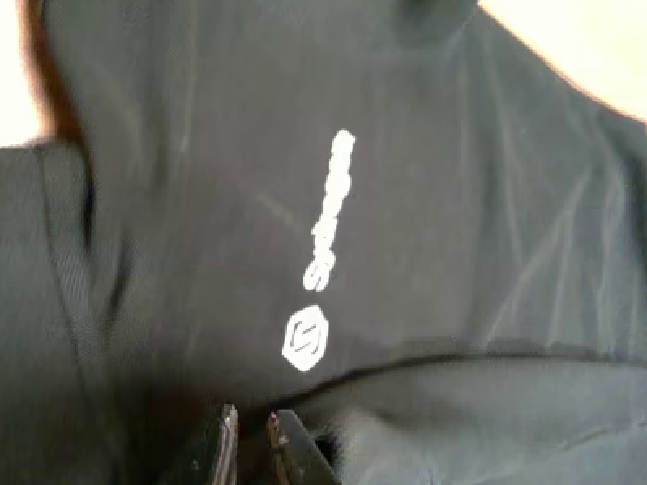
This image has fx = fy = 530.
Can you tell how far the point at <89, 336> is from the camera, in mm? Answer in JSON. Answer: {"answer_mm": 153}
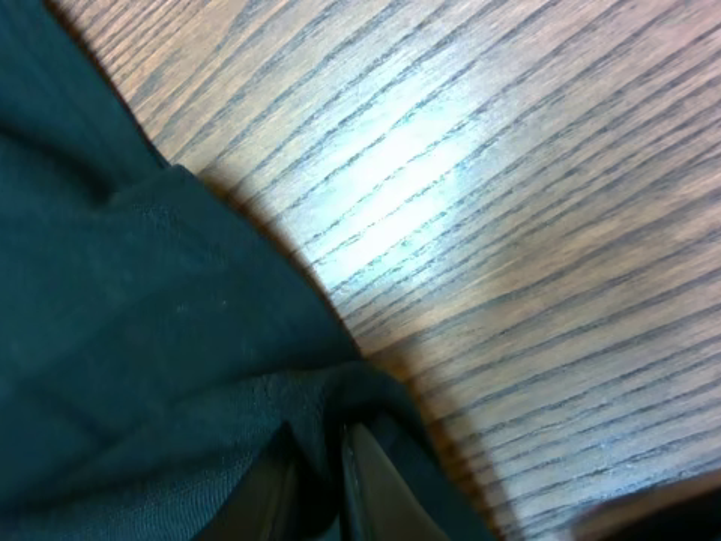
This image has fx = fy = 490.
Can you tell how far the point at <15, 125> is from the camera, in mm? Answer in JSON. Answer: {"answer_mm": 175}
